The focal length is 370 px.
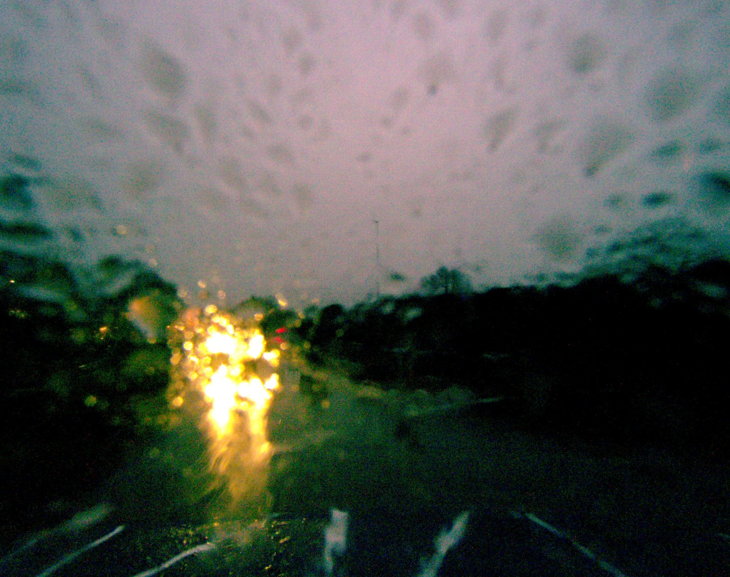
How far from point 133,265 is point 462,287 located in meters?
60.1

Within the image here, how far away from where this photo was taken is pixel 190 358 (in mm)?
18428

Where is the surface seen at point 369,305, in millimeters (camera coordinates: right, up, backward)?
(139, -1393, -28520)

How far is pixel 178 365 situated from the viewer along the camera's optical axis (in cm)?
1526

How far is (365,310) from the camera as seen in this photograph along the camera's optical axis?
96.1 feet

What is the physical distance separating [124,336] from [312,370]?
14.3 meters

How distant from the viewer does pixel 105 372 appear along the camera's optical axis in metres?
8.52

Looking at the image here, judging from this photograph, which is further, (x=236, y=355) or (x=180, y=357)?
(x=180, y=357)

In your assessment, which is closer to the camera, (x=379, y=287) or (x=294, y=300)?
(x=379, y=287)

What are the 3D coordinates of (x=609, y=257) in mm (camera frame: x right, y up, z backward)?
(23244, 2769, -37888)

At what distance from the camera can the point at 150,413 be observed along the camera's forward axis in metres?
6.35

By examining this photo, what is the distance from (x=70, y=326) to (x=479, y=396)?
16.8m

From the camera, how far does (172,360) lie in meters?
17.5

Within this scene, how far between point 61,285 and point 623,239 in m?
44.3

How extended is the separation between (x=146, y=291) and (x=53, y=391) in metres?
25.4

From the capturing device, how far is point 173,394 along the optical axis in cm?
823

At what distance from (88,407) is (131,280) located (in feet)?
90.0

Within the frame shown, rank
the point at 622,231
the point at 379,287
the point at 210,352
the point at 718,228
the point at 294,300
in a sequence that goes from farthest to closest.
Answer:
the point at 294,300
the point at 622,231
the point at 718,228
the point at 379,287
the point at 210,352

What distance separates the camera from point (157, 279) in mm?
29654

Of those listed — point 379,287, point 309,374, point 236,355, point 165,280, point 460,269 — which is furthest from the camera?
point 460,269

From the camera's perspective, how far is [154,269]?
3180cm

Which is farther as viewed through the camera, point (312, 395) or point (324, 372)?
point (312, 395)

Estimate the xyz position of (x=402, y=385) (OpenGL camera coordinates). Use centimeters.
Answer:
(84, -238, -890)
